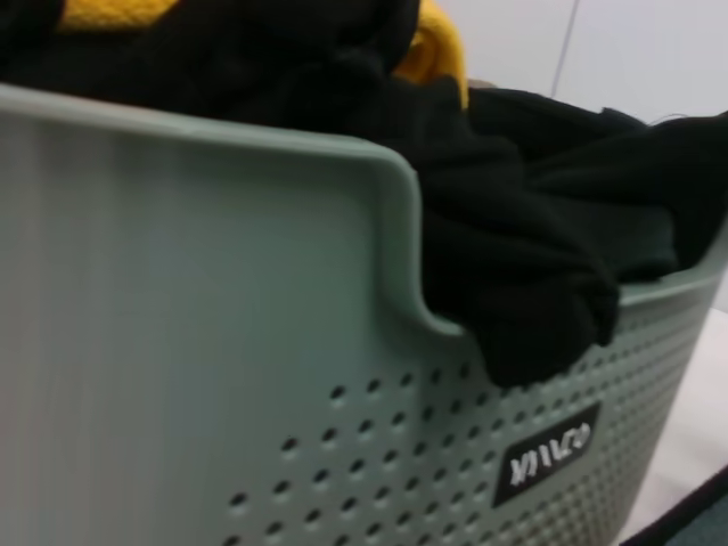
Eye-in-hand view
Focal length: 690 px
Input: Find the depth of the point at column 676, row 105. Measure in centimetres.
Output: 66.1 centimetres.
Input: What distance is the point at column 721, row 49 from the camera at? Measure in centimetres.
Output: Its depth is about 65.1 centimetres.
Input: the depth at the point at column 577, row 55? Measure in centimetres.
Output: Somewhere near 59.0 centimetres.
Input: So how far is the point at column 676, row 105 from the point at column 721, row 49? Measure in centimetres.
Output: It's about 6.3 centimetres.
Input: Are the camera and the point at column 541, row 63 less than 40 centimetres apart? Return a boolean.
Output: False
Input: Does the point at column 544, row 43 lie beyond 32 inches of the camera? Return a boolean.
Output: False
